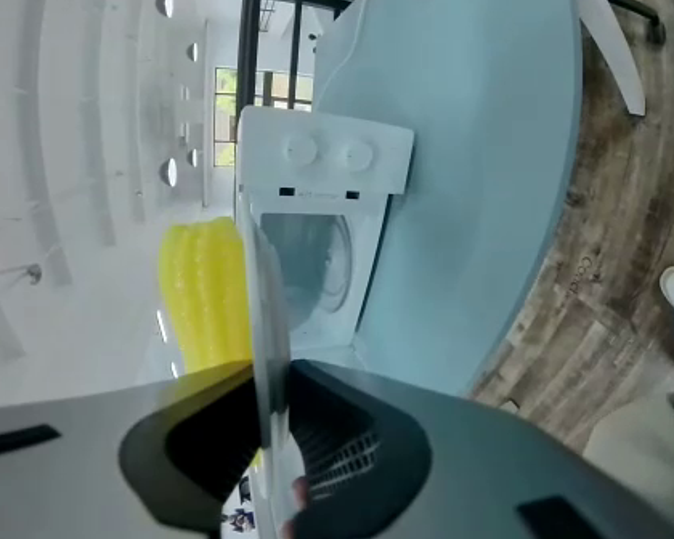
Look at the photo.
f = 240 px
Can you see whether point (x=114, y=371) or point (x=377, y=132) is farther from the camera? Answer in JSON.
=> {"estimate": "point (x=114, y=371)"}
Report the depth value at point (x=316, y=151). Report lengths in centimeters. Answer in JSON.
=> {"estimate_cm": 27}
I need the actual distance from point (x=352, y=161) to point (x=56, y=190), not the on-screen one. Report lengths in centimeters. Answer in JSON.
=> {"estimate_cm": 417}
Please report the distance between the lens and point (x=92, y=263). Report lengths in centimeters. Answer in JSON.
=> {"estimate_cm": 277}
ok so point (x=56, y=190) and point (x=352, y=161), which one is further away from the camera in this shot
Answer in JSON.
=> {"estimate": "point (x=56, y=190)"}
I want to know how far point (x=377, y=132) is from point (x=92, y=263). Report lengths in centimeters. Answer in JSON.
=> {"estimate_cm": 475}
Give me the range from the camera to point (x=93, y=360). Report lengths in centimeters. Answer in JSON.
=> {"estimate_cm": 203}
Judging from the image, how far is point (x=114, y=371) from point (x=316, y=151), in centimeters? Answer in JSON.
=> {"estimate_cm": 362}
